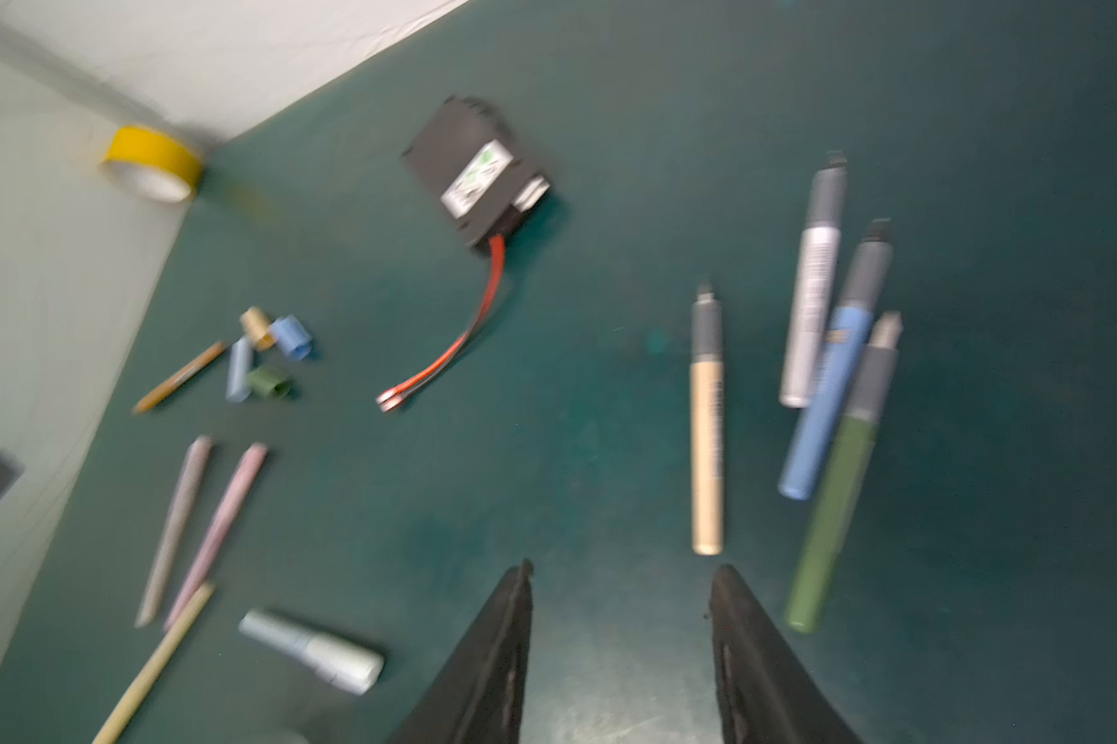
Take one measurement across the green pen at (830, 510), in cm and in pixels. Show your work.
True size ≈ 13.0 cm
Edges: (793, 628), (895, 312)
Apparent size = √((895 − 793)² + (628 − 312)²) = 332 px
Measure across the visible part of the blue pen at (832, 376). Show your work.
True size ≈ 12.8 cm
Edges: (792, 498), (885, 220)
Apparent size = √((885 − 792)² + (498 − 220)²) = 293 px
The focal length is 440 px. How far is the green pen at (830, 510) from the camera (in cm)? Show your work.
Depth = focal length × true size / apparent size = 440 × 13.0 / 332 = 17.2 cm
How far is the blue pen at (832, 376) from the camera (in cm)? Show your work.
Depth = focal length × true size / apparent size = 440 × 12.8 / 293 = 19.2 cm
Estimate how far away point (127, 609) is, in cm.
38.3
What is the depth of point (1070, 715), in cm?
13.5
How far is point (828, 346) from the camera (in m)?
0.192
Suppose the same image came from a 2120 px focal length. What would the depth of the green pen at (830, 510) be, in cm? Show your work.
Depth = focal length × true size / apparent size = 2120 × 13.0 / 332 = 83.0 cm
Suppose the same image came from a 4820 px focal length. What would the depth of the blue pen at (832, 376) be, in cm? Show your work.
Depth = focal length × true size / apparent size = 4820 × 12.8 / 293 = 210.6 cm
